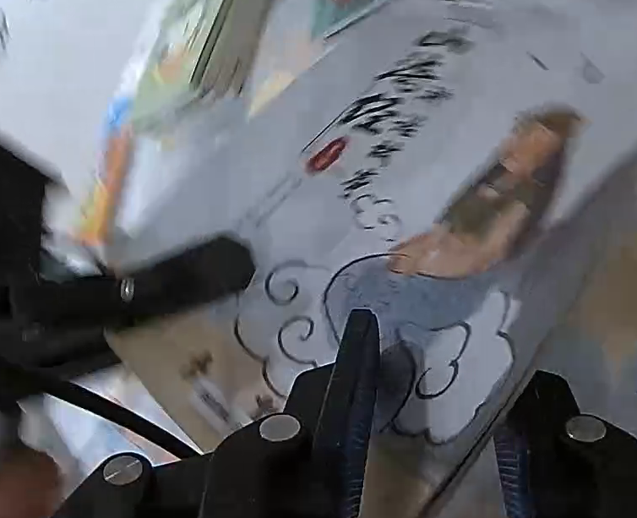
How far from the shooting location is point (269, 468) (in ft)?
0.254

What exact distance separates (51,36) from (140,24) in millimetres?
338

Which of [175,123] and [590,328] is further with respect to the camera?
[175,123]

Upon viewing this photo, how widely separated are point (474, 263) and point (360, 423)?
0.186ft

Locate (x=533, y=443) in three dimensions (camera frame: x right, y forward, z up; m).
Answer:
(0.035, 0.081, -0.033)

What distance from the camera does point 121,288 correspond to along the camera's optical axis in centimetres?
16.4

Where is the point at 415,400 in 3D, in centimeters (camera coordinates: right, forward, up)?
(2.2, 12.0, -3.4)

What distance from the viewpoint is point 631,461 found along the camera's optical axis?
0.067m

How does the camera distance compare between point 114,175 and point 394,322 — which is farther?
point 114,175

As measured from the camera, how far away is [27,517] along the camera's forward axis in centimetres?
15.5

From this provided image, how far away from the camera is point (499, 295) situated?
122 millimetres

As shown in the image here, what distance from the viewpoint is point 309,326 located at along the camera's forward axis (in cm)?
15.4

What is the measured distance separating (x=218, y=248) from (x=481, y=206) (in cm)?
8.3

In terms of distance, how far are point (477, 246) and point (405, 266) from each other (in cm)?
2.1

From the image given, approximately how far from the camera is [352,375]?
102 mm

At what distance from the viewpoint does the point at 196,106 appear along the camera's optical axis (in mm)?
452

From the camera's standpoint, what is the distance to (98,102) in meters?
1.608

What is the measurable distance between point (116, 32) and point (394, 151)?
179.1cm

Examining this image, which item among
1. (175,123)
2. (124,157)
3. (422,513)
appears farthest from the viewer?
(124,157)

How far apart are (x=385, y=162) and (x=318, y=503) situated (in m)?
0.118

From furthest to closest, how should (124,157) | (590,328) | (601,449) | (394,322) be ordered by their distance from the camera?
(124,157), (590,328), (394,322), (601,449)

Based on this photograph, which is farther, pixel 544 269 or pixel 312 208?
pixel 312 208

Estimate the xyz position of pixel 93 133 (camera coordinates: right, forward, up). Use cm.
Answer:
(-77.3, 161.1, 39.1)
